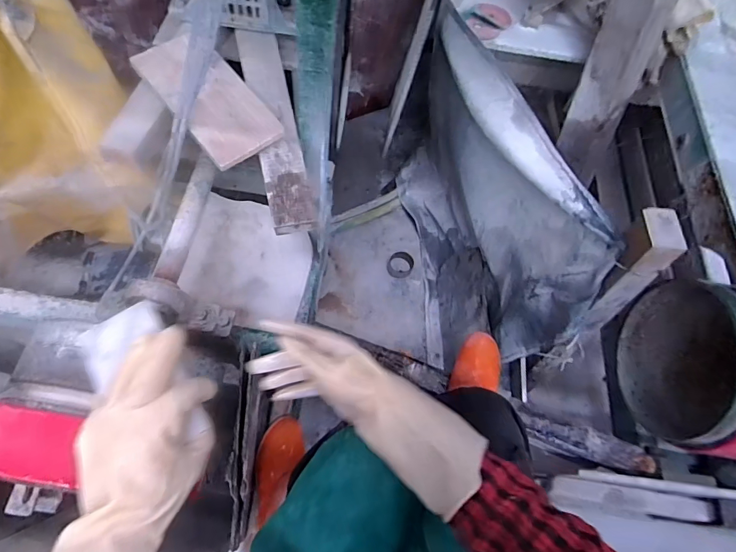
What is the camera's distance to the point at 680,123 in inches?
31.77

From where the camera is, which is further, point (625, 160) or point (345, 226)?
point (345, 226)

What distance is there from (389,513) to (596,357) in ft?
3.40

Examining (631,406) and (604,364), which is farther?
(604,364)

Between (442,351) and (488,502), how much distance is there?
974 mm

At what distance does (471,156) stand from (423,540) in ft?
2.79

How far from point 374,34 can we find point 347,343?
125.5 cm

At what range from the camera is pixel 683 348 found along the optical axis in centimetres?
83.4

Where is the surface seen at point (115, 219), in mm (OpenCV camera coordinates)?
(-598, -135, 958)

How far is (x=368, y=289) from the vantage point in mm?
1396

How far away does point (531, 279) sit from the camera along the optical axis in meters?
0.94

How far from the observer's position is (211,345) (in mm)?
718

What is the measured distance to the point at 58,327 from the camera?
50.0cm

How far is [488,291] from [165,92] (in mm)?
915

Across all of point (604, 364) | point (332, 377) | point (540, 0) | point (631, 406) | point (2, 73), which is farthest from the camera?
point (604, 364)

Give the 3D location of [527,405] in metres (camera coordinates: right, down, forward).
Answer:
(0.341, 0.280, 0.939)

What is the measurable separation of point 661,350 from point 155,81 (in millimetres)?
1012

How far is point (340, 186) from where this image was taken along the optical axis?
5.716 ft

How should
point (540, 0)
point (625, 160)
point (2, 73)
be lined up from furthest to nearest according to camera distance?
point (625, 160) > point (540, 0) > point (2, 73)

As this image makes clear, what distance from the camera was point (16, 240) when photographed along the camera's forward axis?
1006mm

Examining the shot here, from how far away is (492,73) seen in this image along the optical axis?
2.921 feet

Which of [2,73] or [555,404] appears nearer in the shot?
[2,73]

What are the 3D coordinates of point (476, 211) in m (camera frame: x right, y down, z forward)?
(0.287, -0.173, 1.163)
